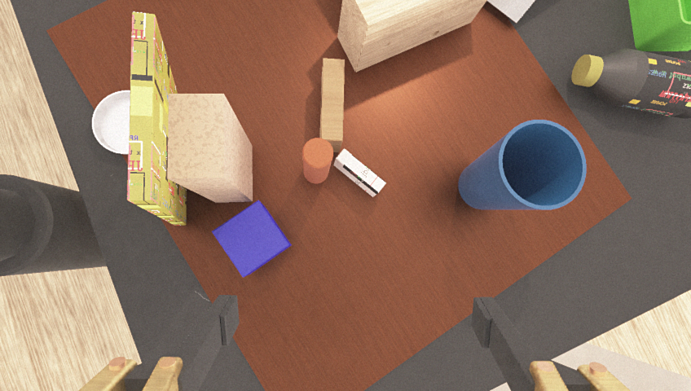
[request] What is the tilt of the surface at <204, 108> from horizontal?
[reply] 0 deg
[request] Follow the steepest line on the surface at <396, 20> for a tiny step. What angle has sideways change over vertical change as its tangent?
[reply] 0 deg
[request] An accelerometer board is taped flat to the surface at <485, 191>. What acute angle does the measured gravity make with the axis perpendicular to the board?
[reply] 85 deg
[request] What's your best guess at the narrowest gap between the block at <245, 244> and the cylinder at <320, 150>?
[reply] 5 centimeters
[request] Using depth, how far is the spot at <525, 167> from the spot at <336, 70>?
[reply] 20 centimeters
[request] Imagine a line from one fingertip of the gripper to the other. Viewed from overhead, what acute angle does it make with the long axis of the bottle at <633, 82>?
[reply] 9 deg
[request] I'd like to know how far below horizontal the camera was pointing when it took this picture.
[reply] 81 deg
